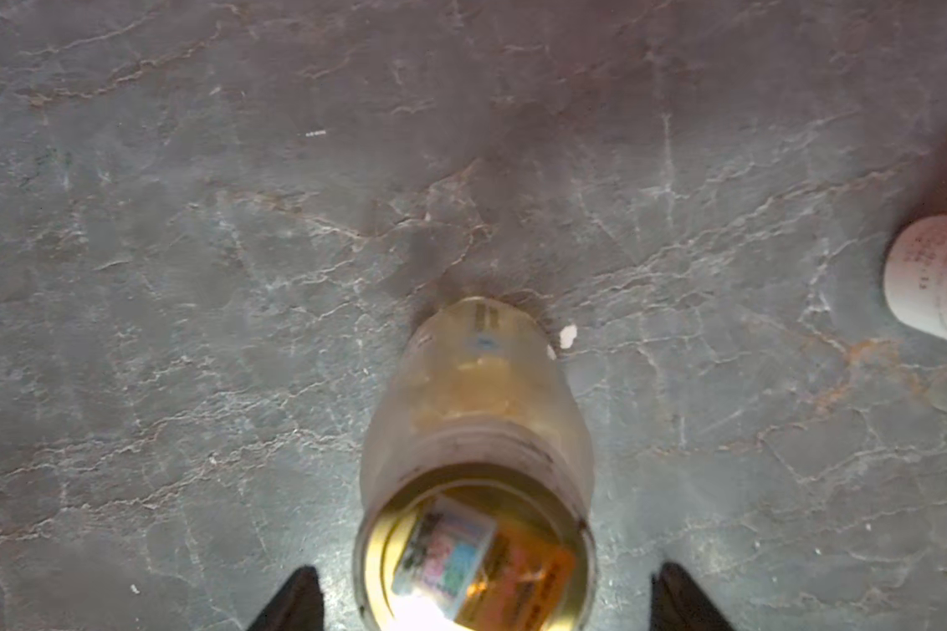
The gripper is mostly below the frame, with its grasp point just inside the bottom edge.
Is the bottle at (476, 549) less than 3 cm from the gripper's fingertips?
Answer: Yes
